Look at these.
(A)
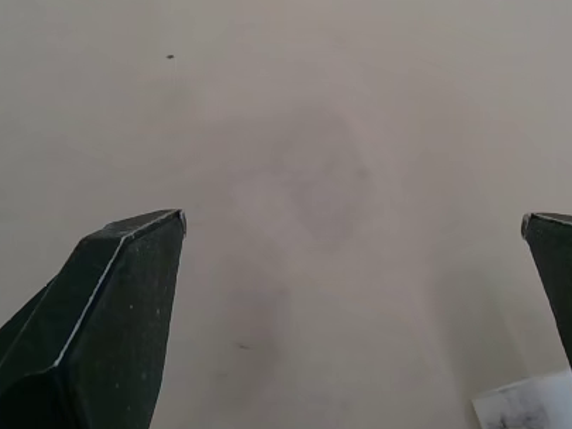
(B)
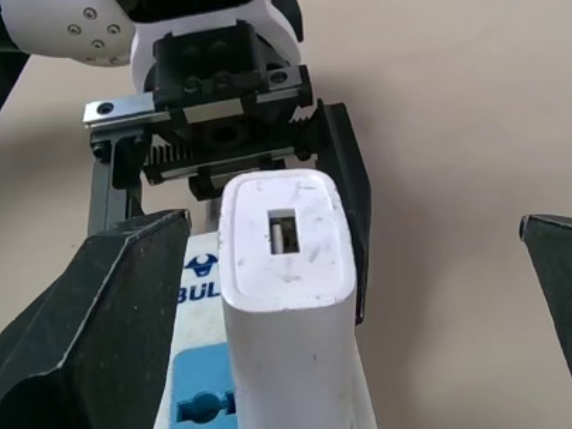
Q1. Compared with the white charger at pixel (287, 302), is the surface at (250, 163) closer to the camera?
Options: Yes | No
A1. No

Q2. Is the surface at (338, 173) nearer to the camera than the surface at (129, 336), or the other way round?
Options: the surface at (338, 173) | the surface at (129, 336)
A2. the surface at (129, 336)

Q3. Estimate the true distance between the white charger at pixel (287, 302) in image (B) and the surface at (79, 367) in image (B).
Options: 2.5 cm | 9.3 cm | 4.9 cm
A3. 4.9 cm

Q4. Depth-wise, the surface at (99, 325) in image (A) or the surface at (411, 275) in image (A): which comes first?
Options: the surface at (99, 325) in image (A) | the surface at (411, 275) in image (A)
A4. the surface at (99, 325) in image (A)

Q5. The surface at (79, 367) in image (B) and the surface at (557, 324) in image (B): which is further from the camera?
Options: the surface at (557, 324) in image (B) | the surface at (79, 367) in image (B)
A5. the surface at (557, 324) in image (B)

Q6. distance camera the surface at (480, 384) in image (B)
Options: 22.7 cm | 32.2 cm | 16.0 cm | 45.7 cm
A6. 16.0 cm

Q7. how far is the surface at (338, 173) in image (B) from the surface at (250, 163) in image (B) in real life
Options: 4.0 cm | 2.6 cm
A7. 4.0 cm

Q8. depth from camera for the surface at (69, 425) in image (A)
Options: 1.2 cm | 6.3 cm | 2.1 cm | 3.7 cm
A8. 6.3 cm

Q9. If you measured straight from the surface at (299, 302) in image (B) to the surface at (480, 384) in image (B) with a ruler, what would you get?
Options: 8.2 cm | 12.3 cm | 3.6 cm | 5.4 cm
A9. 8.2 cm

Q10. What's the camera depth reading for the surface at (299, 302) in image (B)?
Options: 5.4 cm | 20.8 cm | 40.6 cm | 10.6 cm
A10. 10.6 cm

